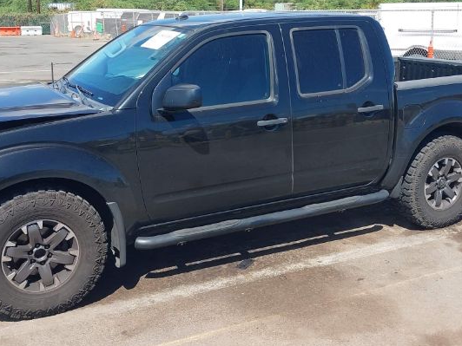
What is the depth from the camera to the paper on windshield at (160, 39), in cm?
449.6
